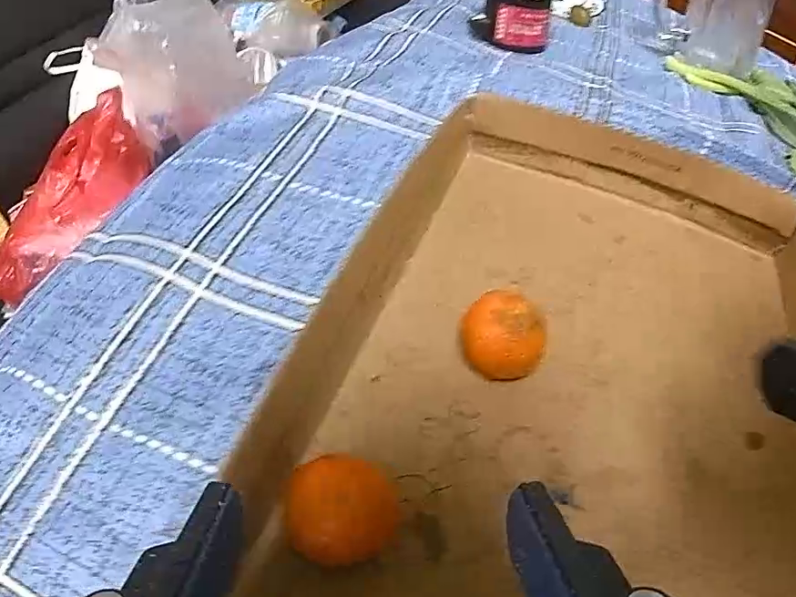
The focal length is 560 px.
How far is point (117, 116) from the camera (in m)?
0.611
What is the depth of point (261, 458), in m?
0.163
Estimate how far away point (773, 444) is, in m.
0.189
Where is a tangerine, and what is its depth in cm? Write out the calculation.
Position in the image: (341, 507)
Opposite edges: (284, 510), (400, 510)
Size in pixels = 400 - 284 = 116 px
Real size ≈ 3.4 cm
Depth = focal length × real size / size in pixels = 560 × 3.4 / 116 = 16.4 cm
